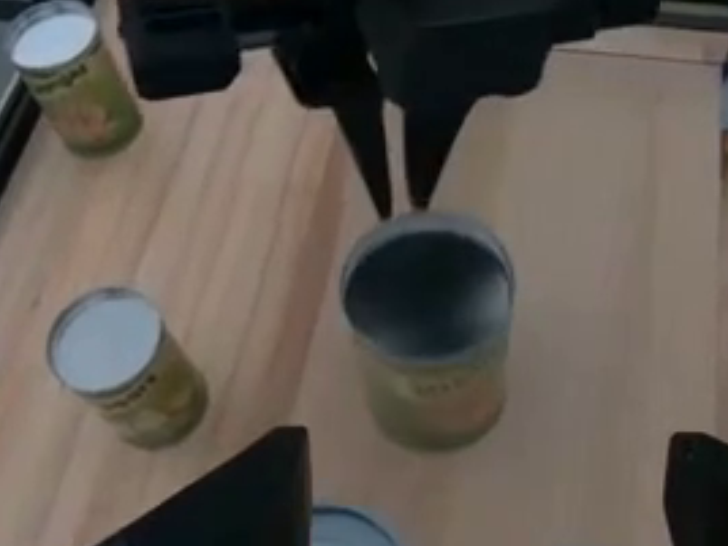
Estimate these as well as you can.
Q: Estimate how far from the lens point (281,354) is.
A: 60.5 cm from the camera.
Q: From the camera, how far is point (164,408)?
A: 54.5 cm or so.
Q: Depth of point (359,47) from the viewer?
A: 29.7 cm or so.
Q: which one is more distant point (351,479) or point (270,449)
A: Point (351,479) is the farther one.
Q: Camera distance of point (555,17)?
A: It's about 23.7 cm away.
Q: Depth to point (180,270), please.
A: Roughly 65.1 cm from the viewpoint.
